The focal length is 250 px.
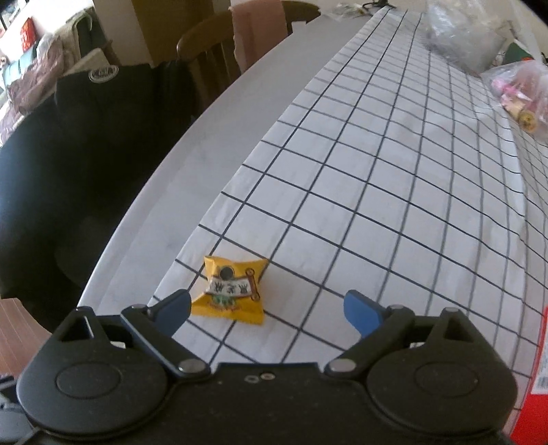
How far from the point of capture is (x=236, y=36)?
51.8cm

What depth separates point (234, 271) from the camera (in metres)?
0.182

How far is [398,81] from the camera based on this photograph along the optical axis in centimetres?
31.7

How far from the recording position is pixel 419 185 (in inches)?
9.10

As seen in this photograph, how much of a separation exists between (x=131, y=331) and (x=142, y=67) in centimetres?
61.5

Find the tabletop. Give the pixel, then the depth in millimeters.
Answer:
[206, 144], 274 millimeters

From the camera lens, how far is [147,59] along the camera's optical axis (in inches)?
58.34

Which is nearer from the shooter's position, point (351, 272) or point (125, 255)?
point (351, 272)

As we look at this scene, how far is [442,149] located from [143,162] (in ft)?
1.758

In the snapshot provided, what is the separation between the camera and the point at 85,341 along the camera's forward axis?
0.181 feet

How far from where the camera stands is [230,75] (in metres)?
0.607

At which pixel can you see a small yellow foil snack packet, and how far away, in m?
(233, 291), 0.176 m

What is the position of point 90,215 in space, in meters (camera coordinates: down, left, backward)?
(-0.033, 0.340, -0.400)

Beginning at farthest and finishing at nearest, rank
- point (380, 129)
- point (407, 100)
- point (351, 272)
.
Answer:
point (407, 100)
point (380, 129)
point (351, 272)

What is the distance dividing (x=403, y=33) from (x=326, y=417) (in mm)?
749

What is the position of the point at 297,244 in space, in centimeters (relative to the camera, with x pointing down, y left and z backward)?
(1.0, -2.5, -21.3)

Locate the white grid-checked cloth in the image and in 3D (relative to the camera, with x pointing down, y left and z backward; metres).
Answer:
(377, 171), at (-0.063, -0.112, -0.241)

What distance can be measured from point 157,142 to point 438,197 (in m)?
0.534

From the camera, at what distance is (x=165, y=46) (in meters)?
1.564

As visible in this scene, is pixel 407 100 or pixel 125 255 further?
pixel 407 100
